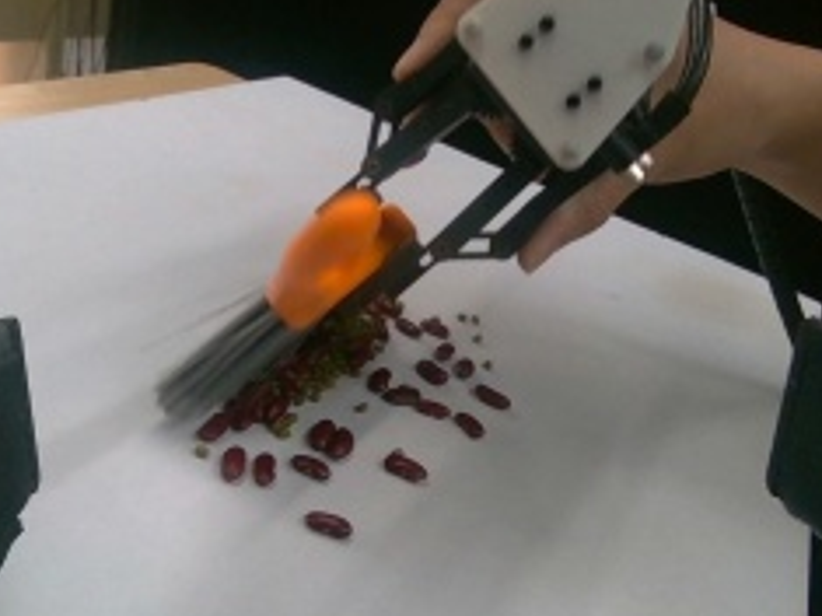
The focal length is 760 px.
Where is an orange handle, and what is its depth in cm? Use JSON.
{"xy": [341, 250], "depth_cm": 26.9}
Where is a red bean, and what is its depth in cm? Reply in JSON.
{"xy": [323, 523], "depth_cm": 25.9}
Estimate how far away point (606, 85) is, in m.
0.209
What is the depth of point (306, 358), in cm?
33.9
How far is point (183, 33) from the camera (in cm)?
146.1
